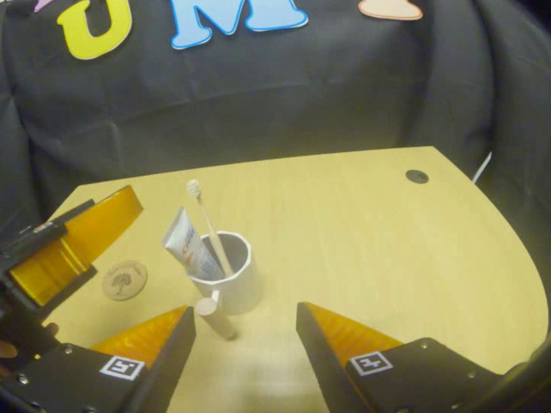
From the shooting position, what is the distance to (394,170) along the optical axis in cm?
51.7

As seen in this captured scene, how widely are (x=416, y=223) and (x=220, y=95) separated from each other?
1.824 ft

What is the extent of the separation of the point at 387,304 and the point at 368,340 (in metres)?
0.217

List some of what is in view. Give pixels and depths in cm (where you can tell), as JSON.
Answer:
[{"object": "light wood worktop", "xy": [366, 242], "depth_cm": 36.6}, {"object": "white cup", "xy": [233, 282], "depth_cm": 24.3}, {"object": "round coaster", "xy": [125, 279], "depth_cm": 34.2}, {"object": "toothpaste", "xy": [187, 250], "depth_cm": 20.1}, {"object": "toothbrush", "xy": [209, 228]}]

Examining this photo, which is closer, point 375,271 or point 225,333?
point 225,333

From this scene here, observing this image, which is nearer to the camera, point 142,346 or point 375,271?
point 142,346

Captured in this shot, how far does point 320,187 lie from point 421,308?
32.8cm

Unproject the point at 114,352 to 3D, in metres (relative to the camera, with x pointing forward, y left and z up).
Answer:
(0.073, 0.069, -0.078)

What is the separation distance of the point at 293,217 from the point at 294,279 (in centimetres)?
14.0

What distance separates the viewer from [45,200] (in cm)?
63.7

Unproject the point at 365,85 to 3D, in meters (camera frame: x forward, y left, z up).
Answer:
(0.508, -0.235, 0.335)

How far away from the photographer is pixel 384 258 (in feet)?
1.096

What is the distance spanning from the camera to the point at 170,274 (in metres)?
0.353

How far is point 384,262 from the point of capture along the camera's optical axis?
1.078 feet

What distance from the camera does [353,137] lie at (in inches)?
23.71

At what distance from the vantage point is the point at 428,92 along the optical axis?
489 millimetres

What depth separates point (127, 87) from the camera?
0.535 meters

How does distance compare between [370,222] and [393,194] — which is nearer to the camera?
[370,222]
